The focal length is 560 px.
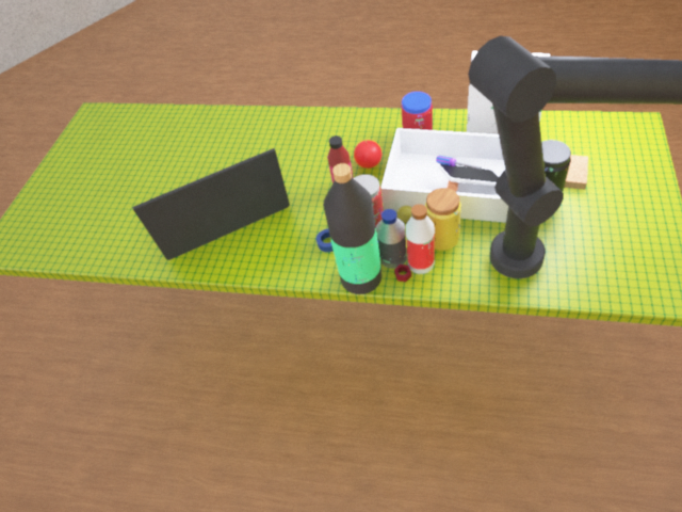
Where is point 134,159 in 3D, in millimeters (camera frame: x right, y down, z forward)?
(-546, -256, 1512)

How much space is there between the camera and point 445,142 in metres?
1.328

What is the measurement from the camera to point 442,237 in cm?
115.0

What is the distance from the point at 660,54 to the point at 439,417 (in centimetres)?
199.0

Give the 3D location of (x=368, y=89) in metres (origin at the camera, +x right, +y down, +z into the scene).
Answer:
(0.127, -0.768, 2.567)

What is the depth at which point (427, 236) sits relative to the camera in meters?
1.071

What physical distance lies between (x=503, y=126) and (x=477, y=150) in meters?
0.514

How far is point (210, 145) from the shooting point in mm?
1507

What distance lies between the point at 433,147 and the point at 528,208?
45.0 centimetres

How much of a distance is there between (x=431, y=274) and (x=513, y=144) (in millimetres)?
383

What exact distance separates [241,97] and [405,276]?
180.2 cm

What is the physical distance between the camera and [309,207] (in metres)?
1.321

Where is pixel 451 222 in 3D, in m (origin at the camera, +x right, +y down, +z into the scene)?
(0.223, -0.068, 1.117)

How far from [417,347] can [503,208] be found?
68.1cm

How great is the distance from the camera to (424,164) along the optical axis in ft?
4.440

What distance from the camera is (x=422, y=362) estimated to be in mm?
1699

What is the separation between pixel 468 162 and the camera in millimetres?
1338

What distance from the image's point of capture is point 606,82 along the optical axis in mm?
769
